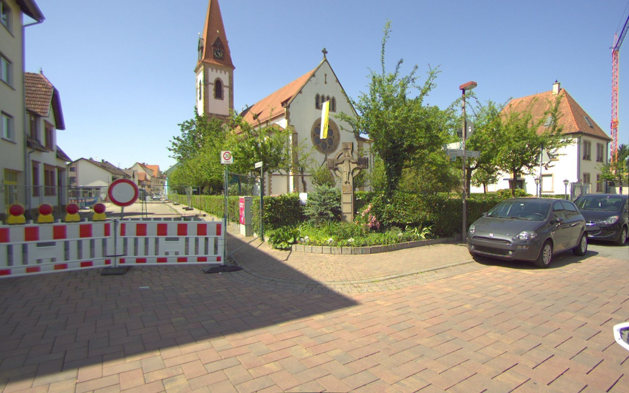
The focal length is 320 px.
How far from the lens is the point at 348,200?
1032 cm

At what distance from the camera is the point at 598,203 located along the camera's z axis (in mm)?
12495

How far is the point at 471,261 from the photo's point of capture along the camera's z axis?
7.71 metres

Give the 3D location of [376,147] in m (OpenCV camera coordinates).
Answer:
(1.89, -1.56, 10.27)

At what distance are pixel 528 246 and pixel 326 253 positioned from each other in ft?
14.7

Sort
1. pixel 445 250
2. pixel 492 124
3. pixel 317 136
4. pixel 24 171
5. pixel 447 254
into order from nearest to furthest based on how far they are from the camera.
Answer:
pixel 447 254
pixel 445 250
pixel 492 124
pixel 24 171
pixel 317 136

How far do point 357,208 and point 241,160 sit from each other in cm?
679

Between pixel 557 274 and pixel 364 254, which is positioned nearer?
pixel 557 274

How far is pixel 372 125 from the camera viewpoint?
9.95 meters

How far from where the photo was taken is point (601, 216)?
10360mm

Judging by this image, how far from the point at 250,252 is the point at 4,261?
224 inches

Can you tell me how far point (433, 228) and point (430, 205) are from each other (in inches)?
35.5

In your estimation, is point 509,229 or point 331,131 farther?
point 331,131

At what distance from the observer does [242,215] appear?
11.6 m

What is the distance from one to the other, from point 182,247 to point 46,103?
67.3 feet

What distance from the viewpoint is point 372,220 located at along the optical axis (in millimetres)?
10205

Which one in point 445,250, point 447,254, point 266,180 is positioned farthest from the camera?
point 266,180

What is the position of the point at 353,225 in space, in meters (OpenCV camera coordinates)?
(1.09, 0.75, 9.55)

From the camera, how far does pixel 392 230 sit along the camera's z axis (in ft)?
32.4

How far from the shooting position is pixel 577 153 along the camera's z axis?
116ft

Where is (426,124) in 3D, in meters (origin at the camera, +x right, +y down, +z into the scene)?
(3.10, -2.02, 9.13)

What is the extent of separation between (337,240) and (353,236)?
31.8 inches
